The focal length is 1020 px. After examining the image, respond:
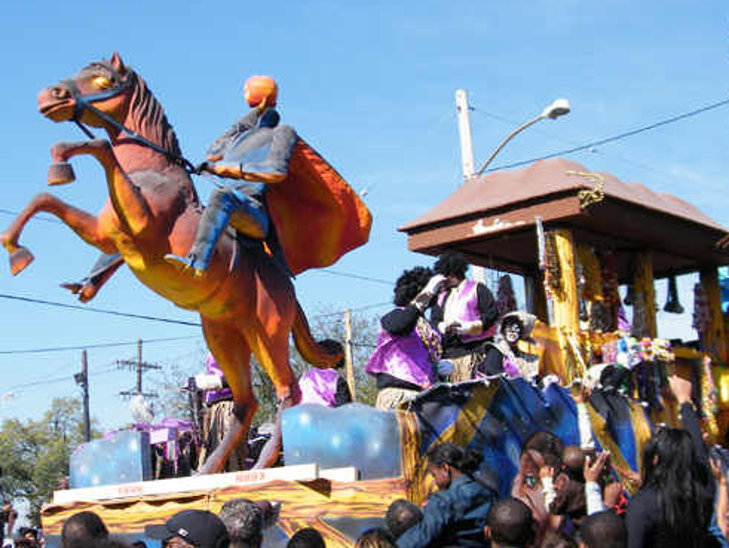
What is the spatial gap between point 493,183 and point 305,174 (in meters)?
4.09

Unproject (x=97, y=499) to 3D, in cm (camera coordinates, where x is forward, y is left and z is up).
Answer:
(797, 213, -180)

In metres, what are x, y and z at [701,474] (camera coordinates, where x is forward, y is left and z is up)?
(4.12, -1.33, -0.79)

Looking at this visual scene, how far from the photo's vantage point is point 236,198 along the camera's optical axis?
759 centimetres

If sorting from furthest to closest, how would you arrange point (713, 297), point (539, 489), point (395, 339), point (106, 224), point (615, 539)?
point (713, 297)
point (395, 339)
point (106, 224)
point (539, 489)
point (615, 539)

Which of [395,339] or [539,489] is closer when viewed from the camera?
[539,489]

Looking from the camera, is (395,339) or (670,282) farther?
(670,282)

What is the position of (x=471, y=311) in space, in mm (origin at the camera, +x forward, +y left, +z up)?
(9179, -952, -332)

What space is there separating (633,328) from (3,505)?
7625 millimetres

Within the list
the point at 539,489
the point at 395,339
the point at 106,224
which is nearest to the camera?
the point at 539,489

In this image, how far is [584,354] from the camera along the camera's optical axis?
34.6ft

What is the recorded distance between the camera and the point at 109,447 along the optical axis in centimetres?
859

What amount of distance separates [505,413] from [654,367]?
3907mm

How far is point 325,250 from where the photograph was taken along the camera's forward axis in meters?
8.81

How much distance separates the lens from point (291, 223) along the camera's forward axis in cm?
873

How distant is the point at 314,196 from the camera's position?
8598 mm

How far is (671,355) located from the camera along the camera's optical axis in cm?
1149

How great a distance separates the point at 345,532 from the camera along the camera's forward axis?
7.10 meters

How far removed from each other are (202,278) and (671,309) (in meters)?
9.06

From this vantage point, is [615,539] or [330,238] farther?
[330,238]

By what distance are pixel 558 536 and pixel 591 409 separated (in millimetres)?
5261

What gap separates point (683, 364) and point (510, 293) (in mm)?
2274

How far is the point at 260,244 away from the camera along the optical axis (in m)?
8.11
